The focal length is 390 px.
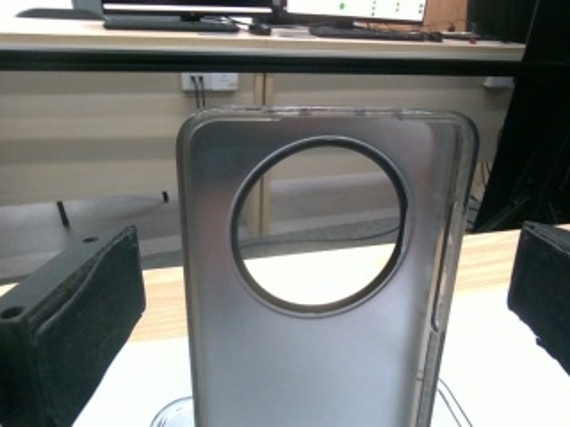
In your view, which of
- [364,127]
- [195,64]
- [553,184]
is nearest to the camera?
[364,127]

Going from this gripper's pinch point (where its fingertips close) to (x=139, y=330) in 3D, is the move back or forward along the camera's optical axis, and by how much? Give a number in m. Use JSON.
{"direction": "forward", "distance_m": 0.131}

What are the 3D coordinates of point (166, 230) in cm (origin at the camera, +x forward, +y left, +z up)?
(166.6, 51.2, -7.3)

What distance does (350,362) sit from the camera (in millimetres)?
123

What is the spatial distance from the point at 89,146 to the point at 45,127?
0.13 meters

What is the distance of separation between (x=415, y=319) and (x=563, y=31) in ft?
4.46

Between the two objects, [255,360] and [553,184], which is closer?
[255,360]

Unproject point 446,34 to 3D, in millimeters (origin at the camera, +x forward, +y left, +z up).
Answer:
(1767, -745, 828)

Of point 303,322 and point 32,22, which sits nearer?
point 303,322

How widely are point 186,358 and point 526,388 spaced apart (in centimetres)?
19.6

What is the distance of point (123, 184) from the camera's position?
126.8cm

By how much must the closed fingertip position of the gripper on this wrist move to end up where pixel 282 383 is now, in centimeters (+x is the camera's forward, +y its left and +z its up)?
(1.0, 1.2, -4.8)

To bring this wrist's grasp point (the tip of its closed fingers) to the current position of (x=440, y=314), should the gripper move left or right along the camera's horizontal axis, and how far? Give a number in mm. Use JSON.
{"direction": "right", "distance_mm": 38}

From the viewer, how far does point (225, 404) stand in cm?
12.1

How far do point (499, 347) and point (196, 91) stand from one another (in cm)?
113.5

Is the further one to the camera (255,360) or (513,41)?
(513,41)

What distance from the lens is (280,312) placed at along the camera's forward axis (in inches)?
4.43

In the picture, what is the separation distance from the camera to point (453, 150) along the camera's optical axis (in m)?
0.10

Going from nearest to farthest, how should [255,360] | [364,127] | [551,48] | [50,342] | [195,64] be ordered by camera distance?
[50,342]
[364,127]
[255,360]
[195,64]
[551,48]

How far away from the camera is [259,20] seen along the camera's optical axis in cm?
148.5

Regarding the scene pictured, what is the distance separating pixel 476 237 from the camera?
1.306ft

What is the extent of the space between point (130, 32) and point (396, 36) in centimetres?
96.8

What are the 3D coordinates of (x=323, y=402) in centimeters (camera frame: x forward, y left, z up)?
(12.7, -1.3, -6.3)

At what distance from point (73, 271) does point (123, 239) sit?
0.054 feet

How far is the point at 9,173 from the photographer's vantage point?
1145 millimetres

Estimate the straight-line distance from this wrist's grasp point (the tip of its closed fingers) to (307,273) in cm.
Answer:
21.5

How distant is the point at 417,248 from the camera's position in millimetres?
112
